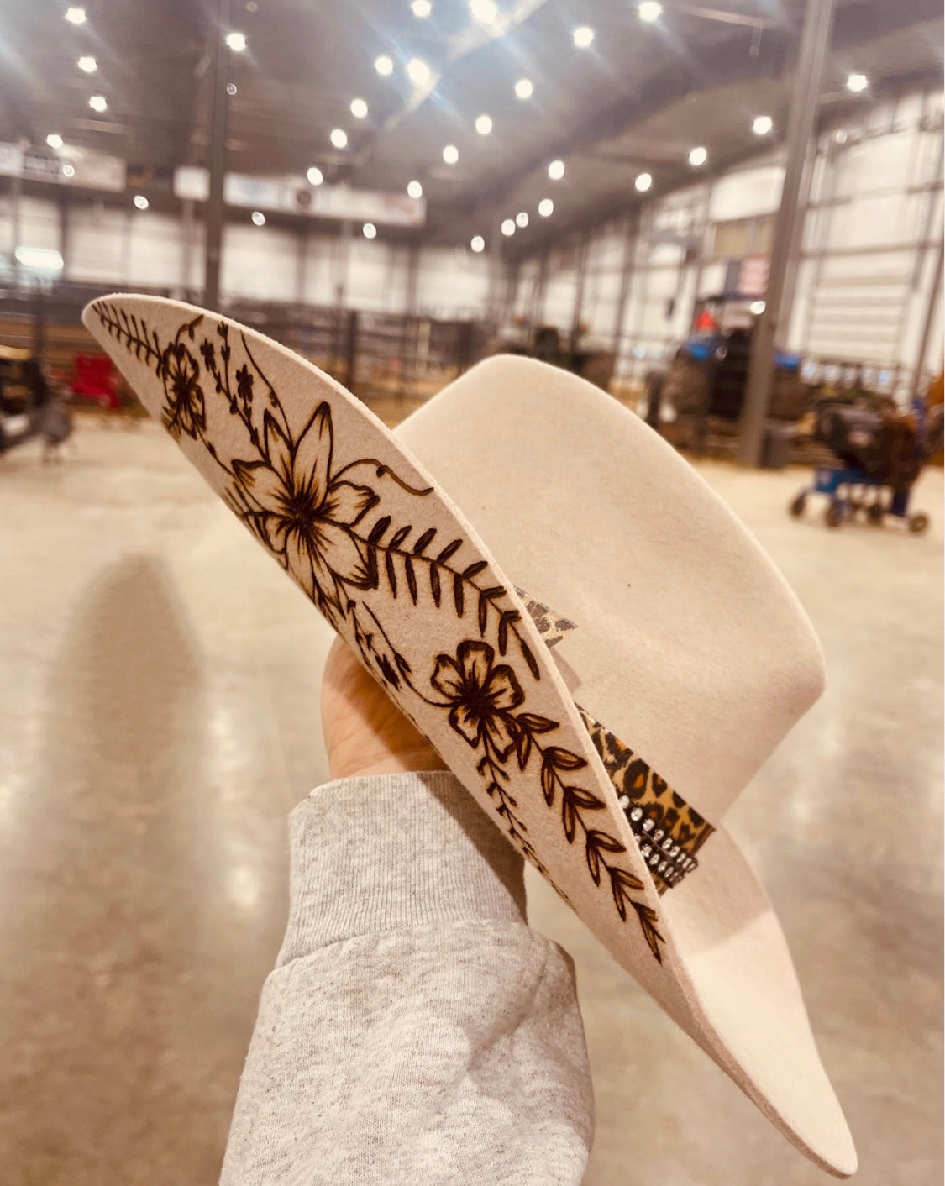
Which is farther from the spot the photo was taken from, the hat brim or the hat crown?
=> hat crown
Can you estimate how long the hat brim is? Answer in cm. Number only.
=> 33.2
